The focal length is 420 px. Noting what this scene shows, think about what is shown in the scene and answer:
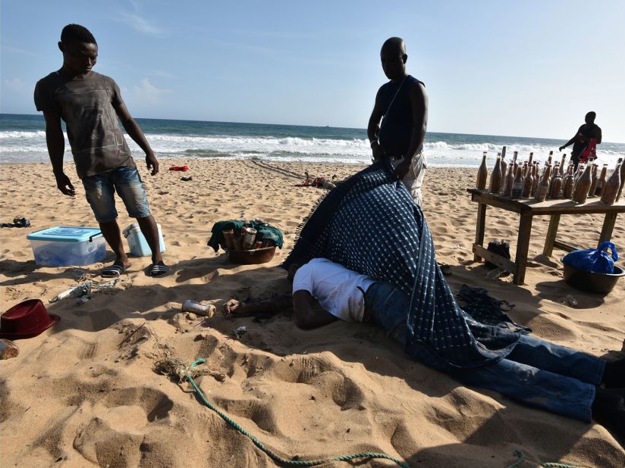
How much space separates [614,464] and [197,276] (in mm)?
3075

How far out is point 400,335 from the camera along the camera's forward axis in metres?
2.24

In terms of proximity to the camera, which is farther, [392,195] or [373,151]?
[373,151]

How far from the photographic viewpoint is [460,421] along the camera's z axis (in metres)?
1.77

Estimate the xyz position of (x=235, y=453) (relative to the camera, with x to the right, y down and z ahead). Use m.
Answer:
(-0.30, 0.85, 1.65)

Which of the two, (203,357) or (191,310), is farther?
(191,310)

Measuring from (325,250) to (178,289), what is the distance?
1223 millimetres

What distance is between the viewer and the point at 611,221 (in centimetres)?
378

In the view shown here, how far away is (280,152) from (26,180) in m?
13.7

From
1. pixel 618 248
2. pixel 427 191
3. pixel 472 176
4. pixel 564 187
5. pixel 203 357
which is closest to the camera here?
pixel 203 357

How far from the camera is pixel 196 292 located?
3.29 meters

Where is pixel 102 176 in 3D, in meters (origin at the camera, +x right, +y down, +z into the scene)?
(-1.72, -0.47, 3.61)

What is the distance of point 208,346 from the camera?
2441mm

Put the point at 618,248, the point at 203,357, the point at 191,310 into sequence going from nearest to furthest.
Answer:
the point at 203,357 → the point at 191,310 → the point at 618,248

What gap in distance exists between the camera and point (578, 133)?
681 centimetres

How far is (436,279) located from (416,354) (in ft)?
1.41

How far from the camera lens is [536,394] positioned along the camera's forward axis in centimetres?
182

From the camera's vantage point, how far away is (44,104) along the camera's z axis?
10.9 ft

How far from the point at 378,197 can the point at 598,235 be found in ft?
14.4

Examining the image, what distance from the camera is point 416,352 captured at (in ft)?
7.00

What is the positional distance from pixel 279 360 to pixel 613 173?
328cm

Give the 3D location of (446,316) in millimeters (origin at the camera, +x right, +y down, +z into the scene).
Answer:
(704, 436, 2127)
